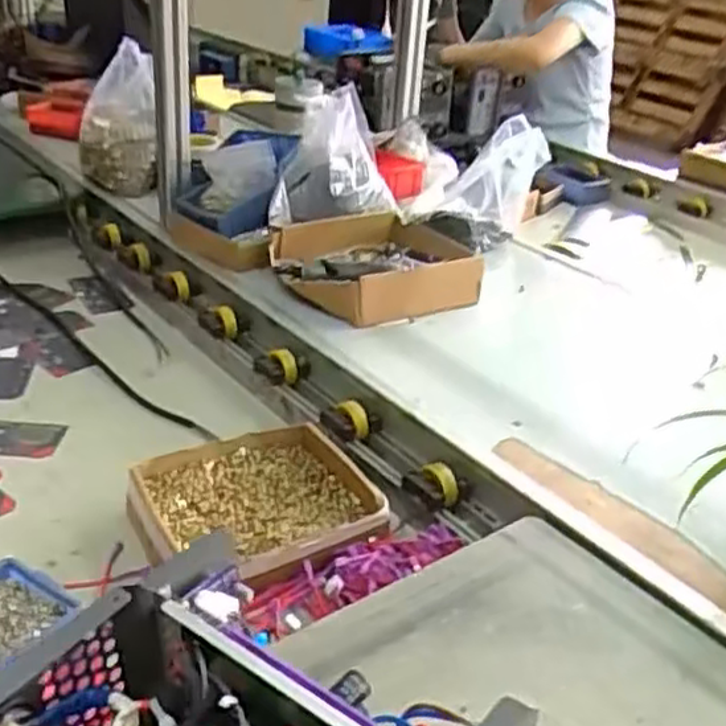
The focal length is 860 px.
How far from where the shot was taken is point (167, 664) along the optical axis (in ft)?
1.395

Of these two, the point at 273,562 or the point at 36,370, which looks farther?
the point at 36,370

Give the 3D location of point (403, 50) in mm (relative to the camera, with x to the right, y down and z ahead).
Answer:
(75, -571, 1589)

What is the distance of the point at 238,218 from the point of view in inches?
50.43

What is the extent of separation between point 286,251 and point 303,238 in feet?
0.119

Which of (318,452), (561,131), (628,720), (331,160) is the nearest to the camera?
(628,720)

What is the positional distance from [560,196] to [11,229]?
3.588ft

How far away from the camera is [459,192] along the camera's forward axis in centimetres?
146.2

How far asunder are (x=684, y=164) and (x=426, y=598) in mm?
1417

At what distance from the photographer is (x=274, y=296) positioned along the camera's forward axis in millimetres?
1174

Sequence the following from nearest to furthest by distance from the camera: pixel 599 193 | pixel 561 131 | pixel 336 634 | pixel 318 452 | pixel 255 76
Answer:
pixel 336 634, pixel 318 452, pixel 599 193, pixel 561 131, pixel 255 76

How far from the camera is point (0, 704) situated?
39.8 centimetres

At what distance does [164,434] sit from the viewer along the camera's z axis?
100.9 centimetres

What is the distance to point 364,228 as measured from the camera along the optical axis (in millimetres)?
1283

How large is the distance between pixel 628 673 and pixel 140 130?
4.304ft

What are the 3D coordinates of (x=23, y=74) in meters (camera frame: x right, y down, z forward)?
(-0.798, -0.676, 2.046)

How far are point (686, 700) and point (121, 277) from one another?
104.6 cm

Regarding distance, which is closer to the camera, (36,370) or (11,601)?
(11,601)

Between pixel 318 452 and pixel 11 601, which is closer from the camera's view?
pixel 11 601

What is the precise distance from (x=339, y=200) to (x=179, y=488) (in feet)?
1.871

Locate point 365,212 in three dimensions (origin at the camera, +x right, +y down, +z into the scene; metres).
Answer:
(0.004, -0.226, 1.296)

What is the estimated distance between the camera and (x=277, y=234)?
1.250 m

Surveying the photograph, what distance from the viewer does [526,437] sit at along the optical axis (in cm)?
90.0
